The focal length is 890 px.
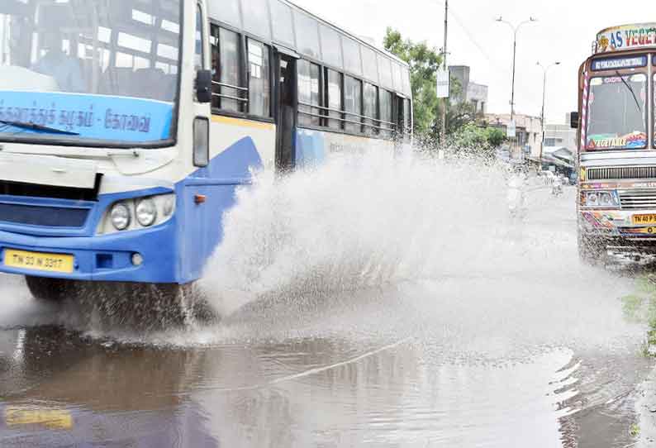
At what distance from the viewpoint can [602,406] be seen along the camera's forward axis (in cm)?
594

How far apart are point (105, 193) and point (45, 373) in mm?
1464

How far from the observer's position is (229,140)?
26.4 feet

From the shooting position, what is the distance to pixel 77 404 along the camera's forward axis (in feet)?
18.1

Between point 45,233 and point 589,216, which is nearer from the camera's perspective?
point 45,233

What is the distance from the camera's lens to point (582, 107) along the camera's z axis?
13922mm

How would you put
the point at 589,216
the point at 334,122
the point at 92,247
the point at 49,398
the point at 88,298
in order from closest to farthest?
the point at 49,398, the point at 92,247, the point at 88,298, the point at 334,122, the point at 589,216

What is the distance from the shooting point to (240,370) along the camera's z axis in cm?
658

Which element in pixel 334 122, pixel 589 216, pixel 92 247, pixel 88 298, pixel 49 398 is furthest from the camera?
pixel 589 216

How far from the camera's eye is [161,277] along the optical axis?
7.01m

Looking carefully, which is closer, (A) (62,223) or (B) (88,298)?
(A) (62,223)

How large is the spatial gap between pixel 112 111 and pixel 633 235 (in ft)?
29.1

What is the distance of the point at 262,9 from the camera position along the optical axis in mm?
9164

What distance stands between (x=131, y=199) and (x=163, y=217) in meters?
0.28

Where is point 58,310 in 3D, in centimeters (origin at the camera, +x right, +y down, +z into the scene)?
(-255, 81, 841)

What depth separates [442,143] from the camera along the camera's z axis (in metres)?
35.6

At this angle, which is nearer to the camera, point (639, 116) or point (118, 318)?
point (118, 318)

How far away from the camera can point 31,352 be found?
6848 millimetres

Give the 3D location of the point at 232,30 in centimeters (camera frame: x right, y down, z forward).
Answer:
(-88, -179, 825)

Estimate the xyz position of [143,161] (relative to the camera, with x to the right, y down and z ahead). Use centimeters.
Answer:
(-144, -49, 693)

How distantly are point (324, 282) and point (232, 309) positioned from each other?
1953mm

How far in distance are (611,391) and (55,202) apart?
4.42 m

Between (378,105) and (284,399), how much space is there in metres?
8.47
